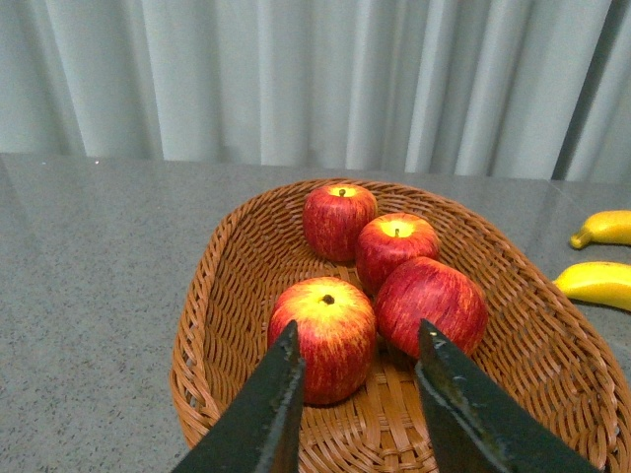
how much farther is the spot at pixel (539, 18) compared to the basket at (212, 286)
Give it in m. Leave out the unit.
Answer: 0.304
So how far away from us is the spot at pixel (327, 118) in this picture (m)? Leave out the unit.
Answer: 0.656
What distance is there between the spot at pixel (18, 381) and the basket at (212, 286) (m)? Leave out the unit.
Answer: 0.147
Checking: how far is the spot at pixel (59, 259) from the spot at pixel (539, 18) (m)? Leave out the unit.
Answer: 0.695
